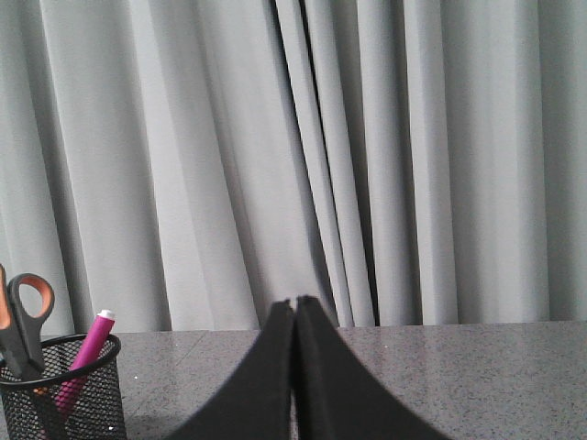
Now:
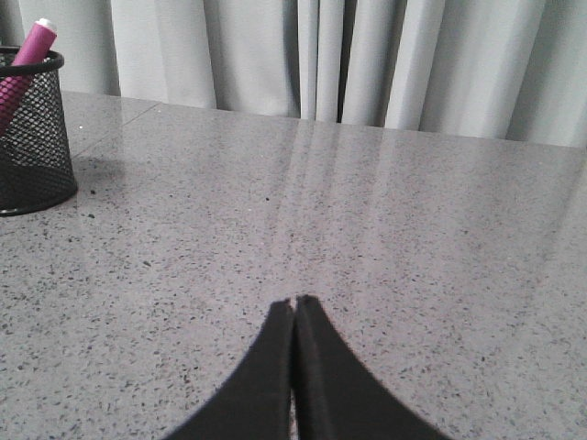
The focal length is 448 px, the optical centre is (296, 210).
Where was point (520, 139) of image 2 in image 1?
[565, 318]
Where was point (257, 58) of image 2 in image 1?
[290, 276]
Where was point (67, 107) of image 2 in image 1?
[124, 354]
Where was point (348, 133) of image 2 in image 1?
[387, 339]
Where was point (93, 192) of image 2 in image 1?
out of view
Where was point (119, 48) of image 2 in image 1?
[169, 288]
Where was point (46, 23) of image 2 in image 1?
[106, 313]
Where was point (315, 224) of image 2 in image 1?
out of view
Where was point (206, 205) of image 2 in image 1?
out of view
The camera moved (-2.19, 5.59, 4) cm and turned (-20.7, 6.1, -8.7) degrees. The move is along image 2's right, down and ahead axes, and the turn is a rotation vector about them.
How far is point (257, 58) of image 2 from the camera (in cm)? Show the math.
In image 1: (290, 276)
Lens distortion: small
Corrected for the turn = (290, 276) rotated by (20.7, -6.1, 8.7) degrees = (244, 107)
Shift in y = 107 - 58 = 49 px
Pixels from centre = 107 - 210 = -103 px
Depth = (focal length * move down - pixels from centre * move ahead) / shift = (448 * 5.59 - (-103) * 4) / 49 = (2504.32 - (-412)) / 49 = 2916.32 / 49 = 59.5 cm
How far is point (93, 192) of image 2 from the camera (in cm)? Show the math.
In image 1: out of view, so can't triangulate
Estimated depth ≈ 35.1 cm
